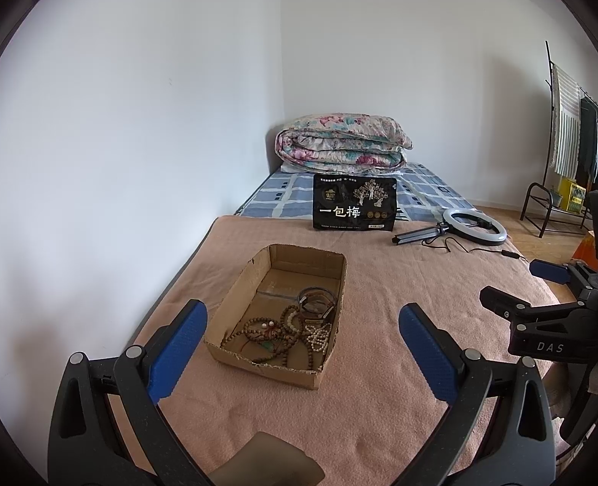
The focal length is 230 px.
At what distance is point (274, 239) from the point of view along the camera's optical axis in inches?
24.47

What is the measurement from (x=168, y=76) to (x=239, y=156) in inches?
18.99

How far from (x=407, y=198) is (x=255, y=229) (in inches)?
25.37

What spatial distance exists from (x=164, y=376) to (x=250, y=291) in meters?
0.36

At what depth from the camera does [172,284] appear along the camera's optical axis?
478mm

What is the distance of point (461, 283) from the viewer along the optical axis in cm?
43.1

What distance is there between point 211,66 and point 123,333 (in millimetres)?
732

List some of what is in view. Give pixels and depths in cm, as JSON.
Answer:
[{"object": "cardboard box", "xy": [277, 308], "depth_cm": 41.0}]

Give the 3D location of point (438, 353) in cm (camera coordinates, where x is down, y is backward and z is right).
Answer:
(4.3, -7.1, 5.3)

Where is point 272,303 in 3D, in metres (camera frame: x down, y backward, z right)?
(0.111, -0.420, -0.049)

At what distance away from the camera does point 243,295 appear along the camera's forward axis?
404 millimetres

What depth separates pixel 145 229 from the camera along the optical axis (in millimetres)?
400

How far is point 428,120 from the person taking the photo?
137.2 cm

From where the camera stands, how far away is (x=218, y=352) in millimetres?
279

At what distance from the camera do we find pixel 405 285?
17.67 inches

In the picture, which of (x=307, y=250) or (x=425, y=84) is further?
(x=425, y=84)

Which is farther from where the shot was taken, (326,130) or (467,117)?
(467,117)

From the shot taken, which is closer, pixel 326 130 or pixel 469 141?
pixel 326 130
